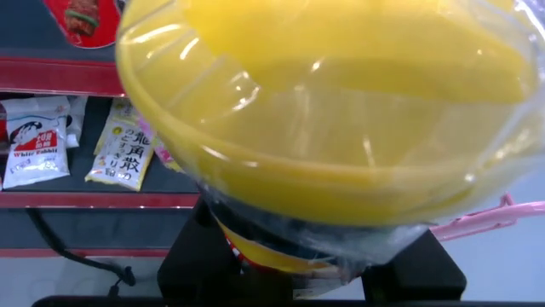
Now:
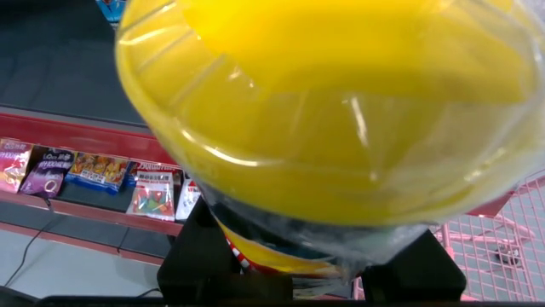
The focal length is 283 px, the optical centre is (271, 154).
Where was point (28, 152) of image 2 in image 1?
out of view
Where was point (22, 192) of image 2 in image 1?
out of view
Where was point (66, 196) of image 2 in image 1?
out of view
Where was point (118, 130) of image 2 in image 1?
out of view
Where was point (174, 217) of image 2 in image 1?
[2, 185]
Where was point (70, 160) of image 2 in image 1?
out of view
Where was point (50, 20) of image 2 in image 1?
out of view
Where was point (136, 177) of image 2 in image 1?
out of view
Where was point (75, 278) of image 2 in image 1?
out of view
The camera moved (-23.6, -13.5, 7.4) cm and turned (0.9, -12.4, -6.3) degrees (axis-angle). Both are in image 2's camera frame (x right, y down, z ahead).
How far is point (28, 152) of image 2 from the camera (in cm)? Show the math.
Same point in image 1: out of view, so can't triangulate
Depth by eye ~ 80.2 cm
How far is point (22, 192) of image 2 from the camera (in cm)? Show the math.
Same point in image 1: out of view, so can't triangulate
Depth by eye ~ 76.9 cm
